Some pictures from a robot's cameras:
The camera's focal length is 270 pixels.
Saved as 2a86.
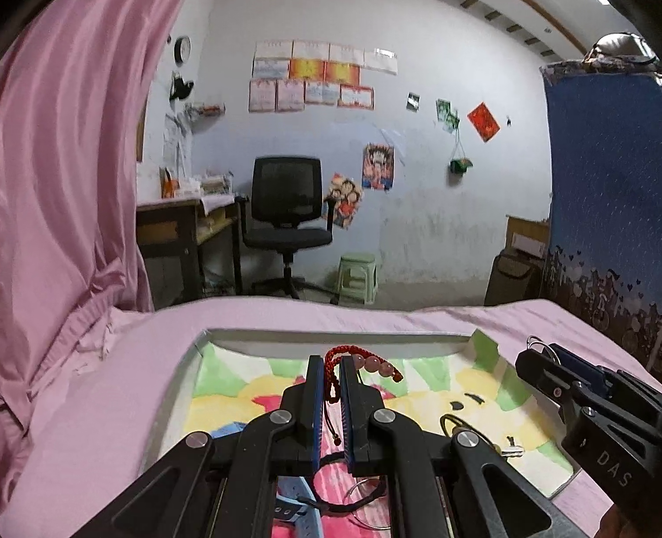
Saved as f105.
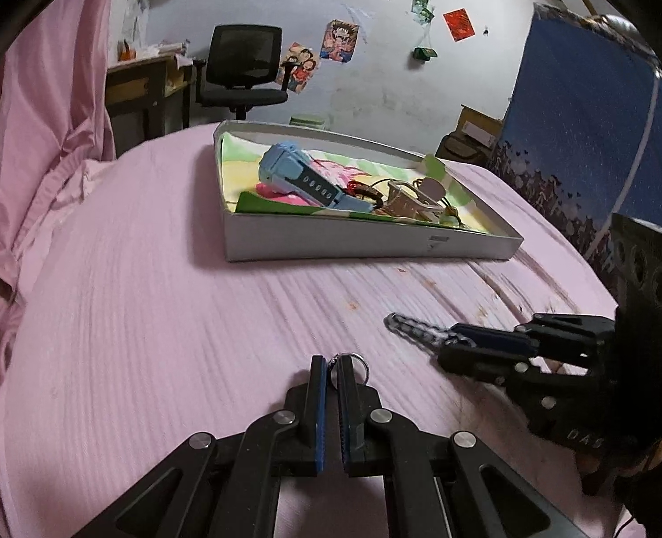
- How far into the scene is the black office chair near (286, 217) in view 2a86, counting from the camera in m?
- 1.74 metres
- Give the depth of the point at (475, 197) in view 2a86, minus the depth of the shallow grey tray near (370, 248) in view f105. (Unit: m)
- 1.98 metres
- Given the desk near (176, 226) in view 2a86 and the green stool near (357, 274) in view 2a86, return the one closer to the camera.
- the desk
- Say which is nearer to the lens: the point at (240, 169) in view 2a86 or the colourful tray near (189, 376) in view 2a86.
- the colourful tray near (189, 376) in view 2a86
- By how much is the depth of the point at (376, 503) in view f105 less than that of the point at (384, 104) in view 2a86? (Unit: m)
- 1.77 metres
